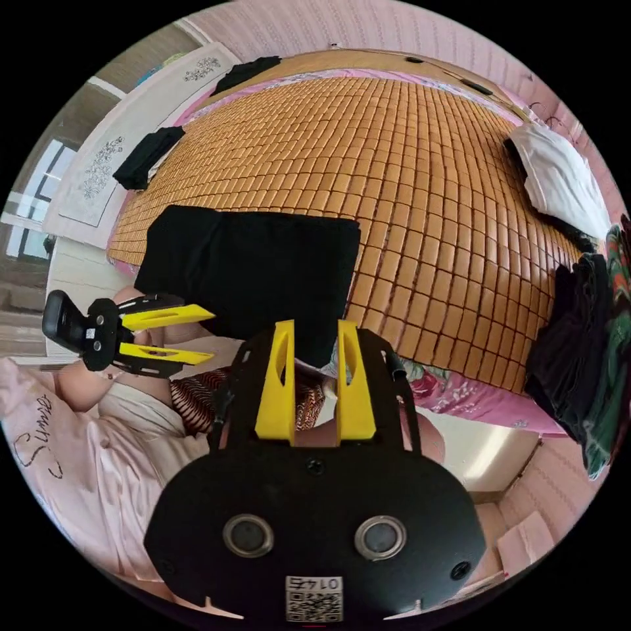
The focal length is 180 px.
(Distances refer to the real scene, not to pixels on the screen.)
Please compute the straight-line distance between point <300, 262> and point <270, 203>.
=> 5.6 inches
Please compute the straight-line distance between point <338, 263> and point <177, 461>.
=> 17.9 inches
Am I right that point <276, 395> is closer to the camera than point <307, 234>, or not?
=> yes
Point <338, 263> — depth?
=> 9.7 inches
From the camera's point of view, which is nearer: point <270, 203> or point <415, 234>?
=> point <415, 234>
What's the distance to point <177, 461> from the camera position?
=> 9.1 inches
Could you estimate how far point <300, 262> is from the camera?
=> 10.3 inches
